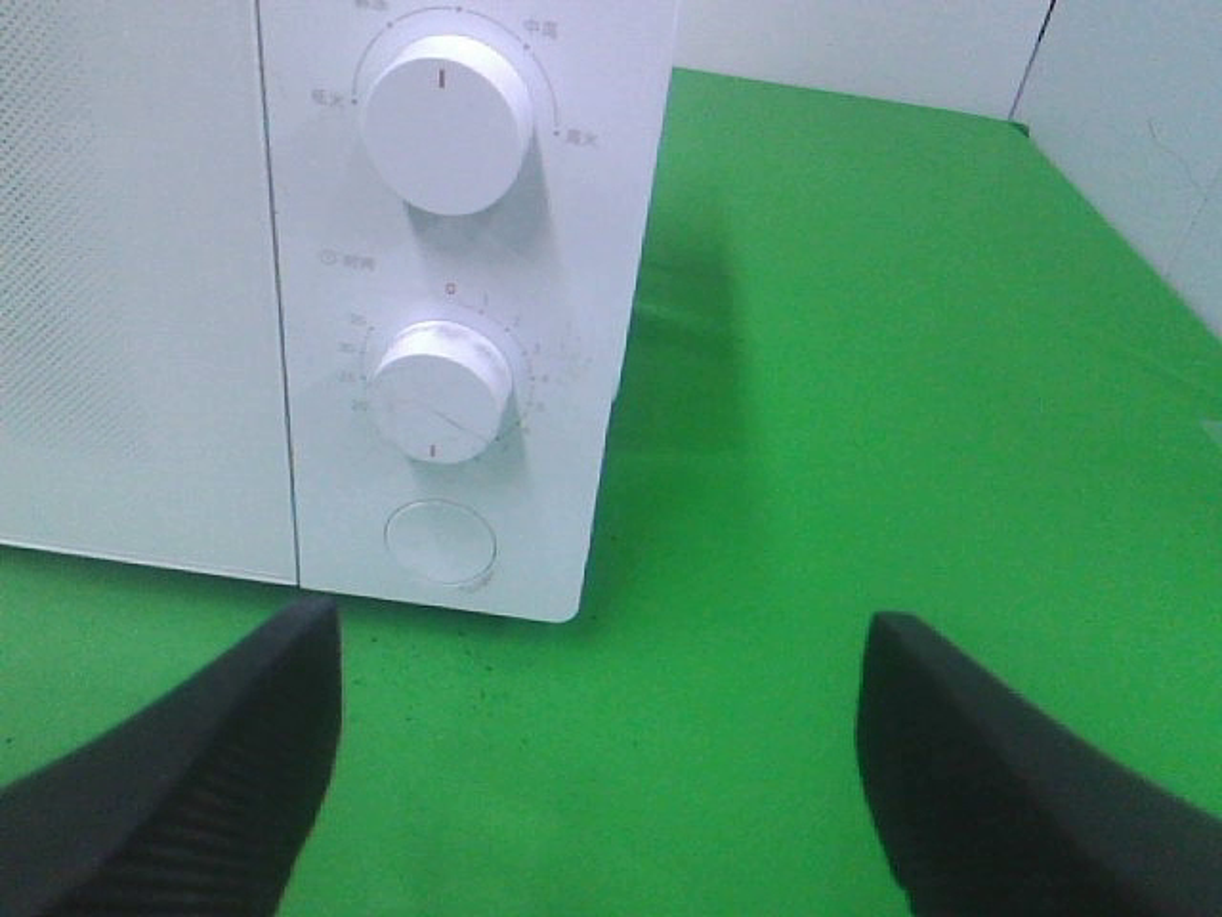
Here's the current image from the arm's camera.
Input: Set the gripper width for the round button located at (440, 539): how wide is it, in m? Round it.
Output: The round button located at (440, 539): about 0.03m.
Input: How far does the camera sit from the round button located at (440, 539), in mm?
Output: Around 301mm.
